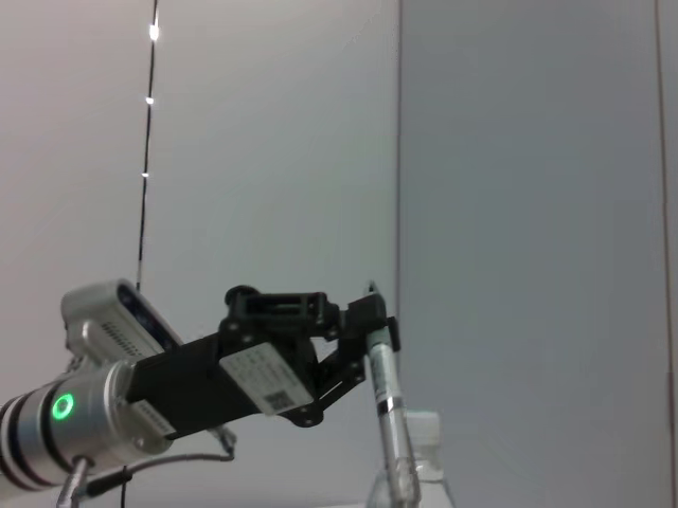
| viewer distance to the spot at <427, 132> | 89.0 cm. |
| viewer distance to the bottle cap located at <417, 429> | 37.0 cm. |
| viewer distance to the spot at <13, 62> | 74.5 cm. |
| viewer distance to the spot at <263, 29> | 87.2 cm. |
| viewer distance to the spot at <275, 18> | 88.0 cm. |
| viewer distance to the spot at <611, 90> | 62.8 cm. |
